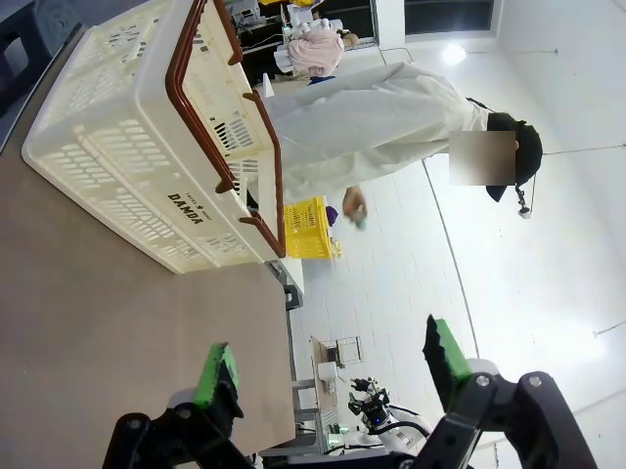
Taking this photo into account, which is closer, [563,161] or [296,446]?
[296,446]

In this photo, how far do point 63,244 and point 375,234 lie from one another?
164.07 inches

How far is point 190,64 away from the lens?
1.576 ft

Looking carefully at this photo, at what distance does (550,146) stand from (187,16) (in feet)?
16.93

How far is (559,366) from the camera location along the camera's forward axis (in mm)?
3293

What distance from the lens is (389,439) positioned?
1135 mm

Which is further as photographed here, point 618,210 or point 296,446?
point 618,210

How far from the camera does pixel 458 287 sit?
3918 mm

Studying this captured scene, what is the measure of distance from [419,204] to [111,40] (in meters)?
4.35

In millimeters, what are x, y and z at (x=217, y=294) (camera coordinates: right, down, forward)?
(-215, 123, 771)

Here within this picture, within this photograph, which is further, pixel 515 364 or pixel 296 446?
pixel 515 364

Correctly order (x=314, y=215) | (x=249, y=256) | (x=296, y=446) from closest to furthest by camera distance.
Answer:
1. (x=249, y=256)
2. (x=314, y=215)
3. (x=296, y=446)

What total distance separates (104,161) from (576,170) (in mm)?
5356

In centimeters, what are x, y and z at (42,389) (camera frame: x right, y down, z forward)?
(-28.0, 15.5, 26.6)

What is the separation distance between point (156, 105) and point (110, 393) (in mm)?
351

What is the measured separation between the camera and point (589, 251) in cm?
356.6

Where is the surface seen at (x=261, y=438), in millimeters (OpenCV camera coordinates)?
(-138, 531, 841)

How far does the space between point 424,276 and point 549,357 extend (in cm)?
186.6

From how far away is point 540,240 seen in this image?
150.13 inches

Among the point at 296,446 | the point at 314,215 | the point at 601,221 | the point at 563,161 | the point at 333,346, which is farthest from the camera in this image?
the point at 563,161

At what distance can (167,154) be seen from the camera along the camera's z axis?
31.8 centimetres

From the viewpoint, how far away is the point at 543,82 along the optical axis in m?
4.04

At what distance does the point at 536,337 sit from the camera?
11.434ft
